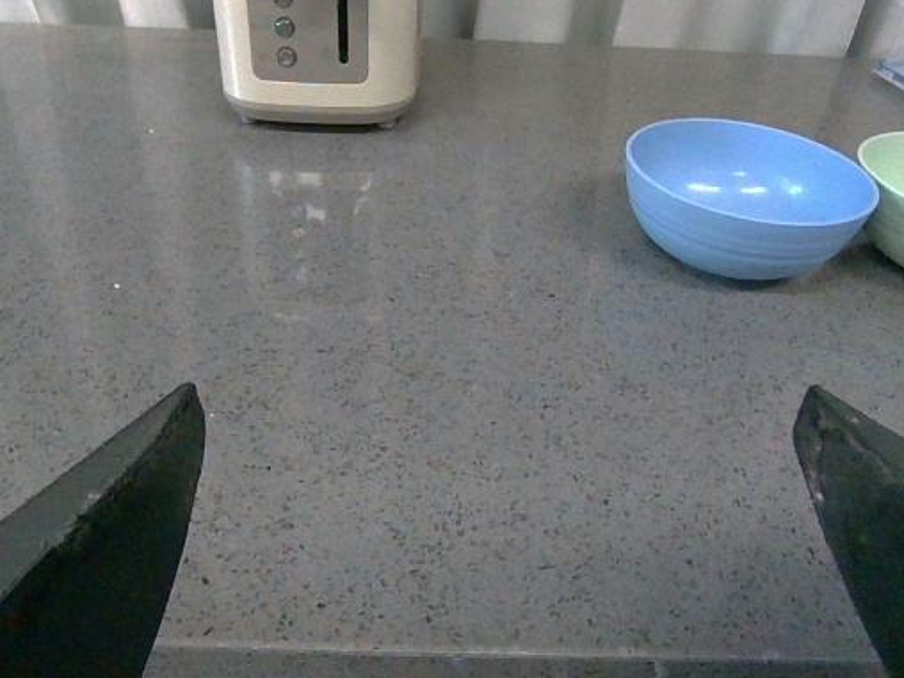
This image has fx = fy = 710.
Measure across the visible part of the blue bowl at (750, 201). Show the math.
Actual span ~ 11.6 cm
Edges: (627, 177), (861, 224)
Span in pixels = sqrt((861 - 627)**2 + (224 - 177)**2) = 239 px
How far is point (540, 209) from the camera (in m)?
0.46
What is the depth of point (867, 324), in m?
0.37
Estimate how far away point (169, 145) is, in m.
0.52
